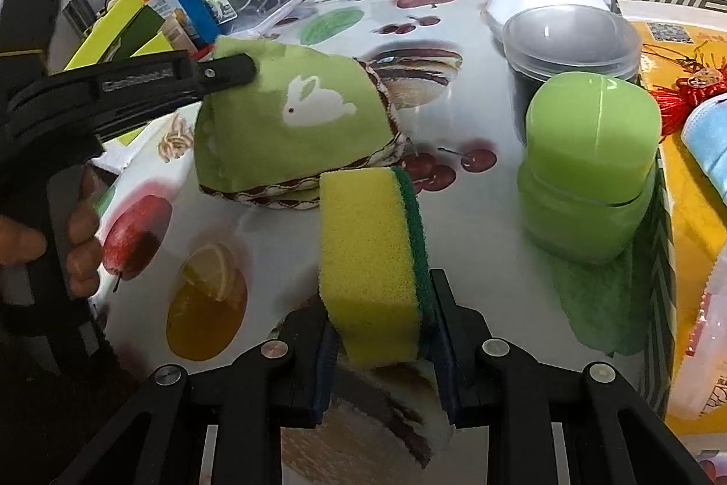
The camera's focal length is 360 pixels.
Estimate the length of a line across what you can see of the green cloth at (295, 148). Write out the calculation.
True size ≈ 9.6 cm
Edge pixels: (286, 206), (313, 48)
Apparent size = √((313 - 286)² + (206 - 48)²) = 160 px
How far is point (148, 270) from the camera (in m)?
0.21
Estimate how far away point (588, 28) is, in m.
0.14
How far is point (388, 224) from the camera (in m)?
0.09
